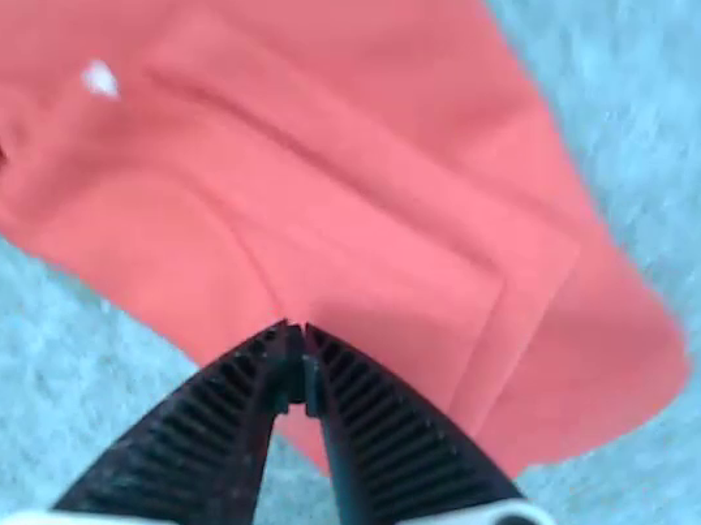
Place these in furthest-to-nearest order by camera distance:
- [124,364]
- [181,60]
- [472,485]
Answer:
[124,364] > [181,60] > [472,485]

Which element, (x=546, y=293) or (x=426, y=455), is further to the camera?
(x=546, y=293)

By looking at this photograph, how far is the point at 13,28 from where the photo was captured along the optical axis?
0.143 m

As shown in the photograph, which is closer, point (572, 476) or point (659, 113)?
point (659, 113)

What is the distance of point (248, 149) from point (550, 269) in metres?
0.090

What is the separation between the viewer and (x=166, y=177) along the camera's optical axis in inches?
6.01

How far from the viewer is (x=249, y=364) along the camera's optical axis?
0.116m

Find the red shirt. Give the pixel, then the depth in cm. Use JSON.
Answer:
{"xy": [326, 153], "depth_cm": 15.6}

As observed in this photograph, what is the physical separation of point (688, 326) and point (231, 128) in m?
0.150

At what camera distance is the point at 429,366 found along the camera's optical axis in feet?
0.564

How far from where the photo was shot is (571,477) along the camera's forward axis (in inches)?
8.35

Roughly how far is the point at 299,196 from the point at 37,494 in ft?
0.450

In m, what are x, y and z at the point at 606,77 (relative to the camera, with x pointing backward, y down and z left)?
(-0.157, -0.049, -0.067)

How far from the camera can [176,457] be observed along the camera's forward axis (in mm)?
90

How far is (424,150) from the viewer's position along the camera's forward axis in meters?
0.156

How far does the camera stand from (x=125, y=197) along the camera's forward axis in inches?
6.04

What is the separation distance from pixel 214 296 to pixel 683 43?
14.1cm

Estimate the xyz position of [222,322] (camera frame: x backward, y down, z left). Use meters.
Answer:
(-0.167, 0.017, 0.036)
